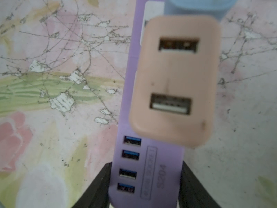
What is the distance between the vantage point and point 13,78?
0.142 meters

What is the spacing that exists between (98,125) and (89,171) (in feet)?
0.148

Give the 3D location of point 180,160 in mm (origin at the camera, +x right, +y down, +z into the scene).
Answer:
(29, 35, 78)

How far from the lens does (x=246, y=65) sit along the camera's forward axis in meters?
0.103

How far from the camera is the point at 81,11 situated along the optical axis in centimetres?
13.3

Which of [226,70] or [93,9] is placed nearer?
[226,70]

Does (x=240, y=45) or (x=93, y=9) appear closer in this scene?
(x=240, y=45)

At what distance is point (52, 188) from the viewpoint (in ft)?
0.423

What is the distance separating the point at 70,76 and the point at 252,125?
0.186 metres

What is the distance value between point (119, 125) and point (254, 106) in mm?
120

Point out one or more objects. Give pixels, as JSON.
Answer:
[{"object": "pink dual-USB charger", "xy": [173, 77]}]

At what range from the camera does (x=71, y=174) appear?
12.6cm

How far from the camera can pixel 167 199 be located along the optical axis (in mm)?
77

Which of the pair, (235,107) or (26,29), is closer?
(235,107)

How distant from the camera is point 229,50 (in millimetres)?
107

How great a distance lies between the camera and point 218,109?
0.106 meters

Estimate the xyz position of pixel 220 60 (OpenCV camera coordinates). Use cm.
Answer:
(7.8, -3.8, 10.7)

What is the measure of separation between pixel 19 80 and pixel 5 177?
0.338ft
